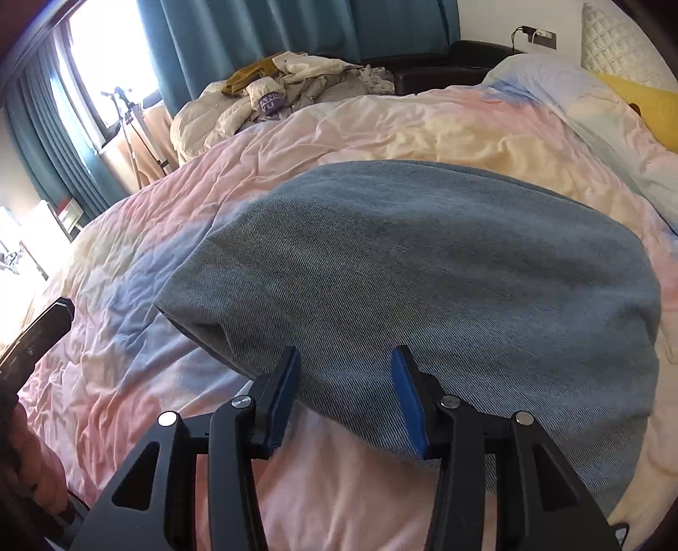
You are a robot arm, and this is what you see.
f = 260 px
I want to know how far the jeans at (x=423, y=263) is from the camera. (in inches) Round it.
About 5 inches.
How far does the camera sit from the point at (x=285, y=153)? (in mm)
About 359 millimetres.
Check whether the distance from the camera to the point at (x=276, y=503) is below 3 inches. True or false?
False.
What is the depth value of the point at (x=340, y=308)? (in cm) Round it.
About 14 centimetres.
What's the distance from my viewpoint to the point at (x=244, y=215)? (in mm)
About 168 millimetres.
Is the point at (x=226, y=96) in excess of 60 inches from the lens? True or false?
False.
